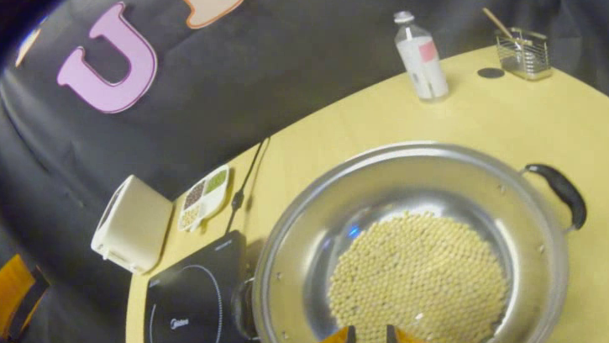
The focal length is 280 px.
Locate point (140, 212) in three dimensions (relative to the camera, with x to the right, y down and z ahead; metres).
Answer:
(-0.399, 0.085, 0.553)

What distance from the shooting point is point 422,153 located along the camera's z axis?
249 millimetres

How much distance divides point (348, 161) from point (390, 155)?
0.152ft

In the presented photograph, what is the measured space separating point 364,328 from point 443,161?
0.691 ft

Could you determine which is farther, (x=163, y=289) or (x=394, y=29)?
(x=394, y=29)

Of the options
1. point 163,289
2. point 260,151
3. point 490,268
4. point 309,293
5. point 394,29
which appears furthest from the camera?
point 260,151

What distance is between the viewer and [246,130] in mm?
626

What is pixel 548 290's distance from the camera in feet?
0.381

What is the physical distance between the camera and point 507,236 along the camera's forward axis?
195 mm

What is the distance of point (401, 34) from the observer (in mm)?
361

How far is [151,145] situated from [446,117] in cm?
64.6

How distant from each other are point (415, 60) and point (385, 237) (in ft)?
1.036

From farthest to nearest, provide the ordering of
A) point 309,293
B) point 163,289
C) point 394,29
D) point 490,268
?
point 394,29 → point 163,289 → point 309,293 → point 490,268

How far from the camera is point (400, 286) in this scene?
24.0 cm

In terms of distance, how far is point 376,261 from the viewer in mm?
276

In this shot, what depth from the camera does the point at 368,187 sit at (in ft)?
0.944

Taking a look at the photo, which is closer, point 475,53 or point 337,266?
point 337,266

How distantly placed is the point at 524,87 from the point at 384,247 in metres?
0.412

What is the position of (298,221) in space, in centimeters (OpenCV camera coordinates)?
(-0.7, 6.0, 28.6)

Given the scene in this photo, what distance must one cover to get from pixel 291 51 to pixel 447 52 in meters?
0.356

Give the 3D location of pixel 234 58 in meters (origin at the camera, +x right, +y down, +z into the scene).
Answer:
(-0.156, -0.268, 0.504)

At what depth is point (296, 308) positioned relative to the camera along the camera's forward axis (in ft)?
0.804

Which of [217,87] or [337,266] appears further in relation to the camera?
[217,87]
